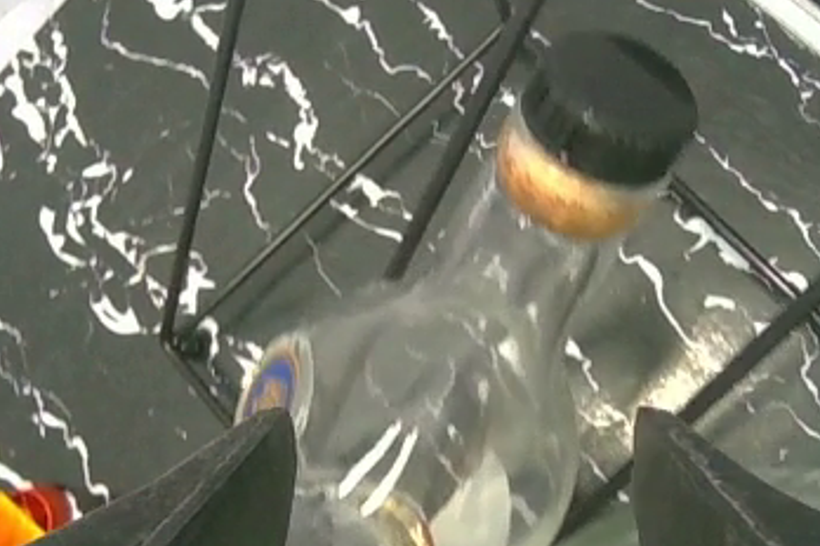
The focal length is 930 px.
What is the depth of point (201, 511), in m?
0.099
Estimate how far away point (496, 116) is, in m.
0.383
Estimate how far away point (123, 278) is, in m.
0.411
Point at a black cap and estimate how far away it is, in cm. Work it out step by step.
Location: (606, 104)
Endpoints: (537, 71), (685, 145)
Size in the image = sqrt((685 - 537)**2 + (145 - 71)**2) = 165 px
True size ~ 2.6 cm
Distance = focal length * true size / size in the image = 930 * 2.6 / 165 = 14.7 cm
